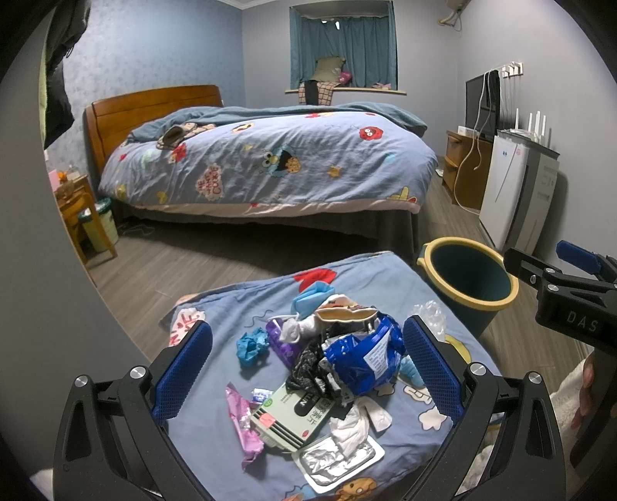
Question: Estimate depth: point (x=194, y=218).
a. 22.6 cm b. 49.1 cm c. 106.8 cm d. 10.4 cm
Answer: c. 106.8 cm

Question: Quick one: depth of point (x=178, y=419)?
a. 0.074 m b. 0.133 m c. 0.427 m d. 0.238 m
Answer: d. 0.238 m

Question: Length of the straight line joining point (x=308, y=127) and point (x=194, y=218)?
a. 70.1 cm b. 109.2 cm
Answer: a. 70.1 cm

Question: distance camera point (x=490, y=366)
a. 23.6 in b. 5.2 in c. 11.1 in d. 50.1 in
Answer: c. 11.1 in

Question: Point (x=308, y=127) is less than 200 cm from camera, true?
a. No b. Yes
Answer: b. Yes

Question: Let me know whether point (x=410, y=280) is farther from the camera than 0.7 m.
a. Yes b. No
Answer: b. No

